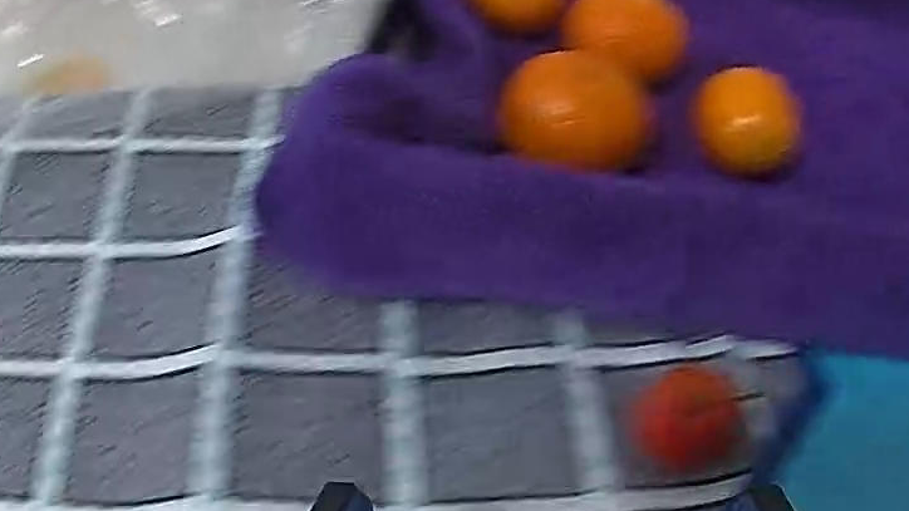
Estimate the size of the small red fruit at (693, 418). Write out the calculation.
Actual size ≈ 2.7 cm
Edge pixels: (634, 446), (746, 395)
Size in pixels = √((746 - 634)² + (446 - 395)²) = 123 px
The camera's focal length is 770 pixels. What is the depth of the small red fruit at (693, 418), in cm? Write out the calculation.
Depth = focal length × actual size / size in pixels = 770 × 2.7 / 123 = 16.9 cm
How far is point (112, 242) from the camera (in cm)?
18.6
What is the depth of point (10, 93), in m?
0.209
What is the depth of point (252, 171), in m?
0.208
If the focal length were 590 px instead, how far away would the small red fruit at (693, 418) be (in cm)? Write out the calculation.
Depth = focal length × actual size / size in pixels = 590 × 2.7 / 123 = 13.0 cm
